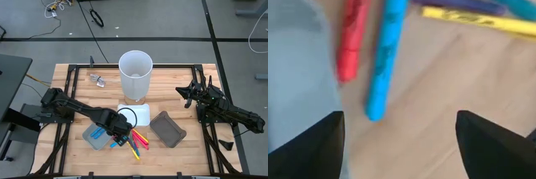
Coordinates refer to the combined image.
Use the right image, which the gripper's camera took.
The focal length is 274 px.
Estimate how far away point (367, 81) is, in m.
0.25
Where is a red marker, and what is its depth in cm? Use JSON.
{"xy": [357, 3], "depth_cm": 20.6}
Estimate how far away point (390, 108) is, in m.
0.26
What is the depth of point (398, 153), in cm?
28.1
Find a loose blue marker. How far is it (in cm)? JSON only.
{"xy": [384, 50], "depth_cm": 22.5}
